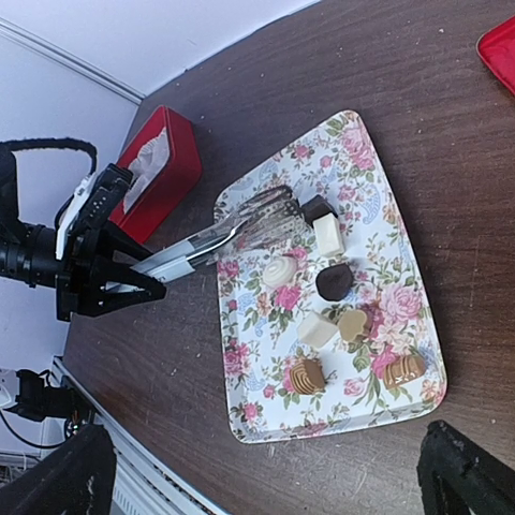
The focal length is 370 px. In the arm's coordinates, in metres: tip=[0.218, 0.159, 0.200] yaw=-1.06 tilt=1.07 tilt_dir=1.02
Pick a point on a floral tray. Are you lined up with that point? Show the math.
Floral tray: pixel (333, 161)
Going straight down, the gripper lands at: (443, 418)
Error right in the picture: about -0.062 m
Error up in the picture: about 0.252 m
Picture right, in the arm's axes = (cos(yaw), sin(yaw)) = (cos(-1.06), sin(-1.06)) = (0.489, -0.872)
Picture up, in the arm's axes = (-sin(yaw), cos(yaw)) = (0.872, 0.489)
Move = error right * picture right + error up * picture up = -0.062 * (0.489, -0.872) + 0.252 * (0.872, 0.489) = (0.189, 0.177) m
Target = tip + move = (0.218, 0.159) + (0.189, 0.177) = (0.407, 0.336) m
Distance to move = sqrt(0.189^2 + 0.177^2) = 0.259 m
Lined up (within 0.02 m)? 0.259 >= 0.02, so no
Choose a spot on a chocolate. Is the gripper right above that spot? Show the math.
Chocolate: pixel (335, 279)
Going straight down, the gripper lands at: (443, 418)
Error right in the picture: about -0.069 m
Error up in the picture: about 0.121 m
Picture right, in the arm's axes = (cos(yaw), sin(yaw)) = (cos(-1.06), sin(-1.06)) = (0.489, -0.872)
Picture up, in the arm's axes = (-sin(yaw), cos(yaw)) = (0.872, 0.489)
Move = error right * picture right + error up * picture up = -0.069 * (0.489, -0.872) + 0.121 * (0.872, 0.489) = (0.072, 0.119) m
Target = tip + move = (0.218, 0.159) + (0.072, 0.119) = (0.290, 0.278) m
Distance to move = sqrt(0.072^2 + 0.119^2) = 0.139 m
Lined up (within 0.02 m)? 0.139 >= 0.02, so no
